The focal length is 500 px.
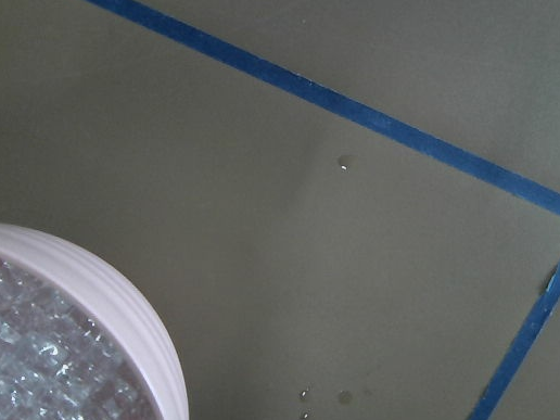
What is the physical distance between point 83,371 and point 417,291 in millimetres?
171

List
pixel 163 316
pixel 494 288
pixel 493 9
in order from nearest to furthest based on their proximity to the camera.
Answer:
pixel 493 9 < pixel 494 288 < pixel 163 316

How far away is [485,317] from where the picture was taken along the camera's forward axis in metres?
0.27

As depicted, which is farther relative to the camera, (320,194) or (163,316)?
(163,316)

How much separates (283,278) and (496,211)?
0.384 ft

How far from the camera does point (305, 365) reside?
0.28 metres

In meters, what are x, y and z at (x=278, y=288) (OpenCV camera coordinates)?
(-0.001, 0.042, 0.274)

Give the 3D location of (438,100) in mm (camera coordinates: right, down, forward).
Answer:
(79, -55, 246)

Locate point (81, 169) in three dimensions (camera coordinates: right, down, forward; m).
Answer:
(-0.105, -0.022, 0.273)

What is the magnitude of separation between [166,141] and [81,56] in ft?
0.20

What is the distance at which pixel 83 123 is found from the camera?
0.27 meters

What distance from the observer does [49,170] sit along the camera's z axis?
0.904ft

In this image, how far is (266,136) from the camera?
259 millimetres

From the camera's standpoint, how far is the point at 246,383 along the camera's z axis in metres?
0.29

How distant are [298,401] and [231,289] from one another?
75mm

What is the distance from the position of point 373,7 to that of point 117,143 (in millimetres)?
148

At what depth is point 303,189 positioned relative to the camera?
262mm

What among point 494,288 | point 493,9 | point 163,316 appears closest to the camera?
point 493,9

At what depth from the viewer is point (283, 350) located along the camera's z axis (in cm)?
28.1

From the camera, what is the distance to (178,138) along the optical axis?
0.867ft

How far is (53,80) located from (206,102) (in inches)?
3.18
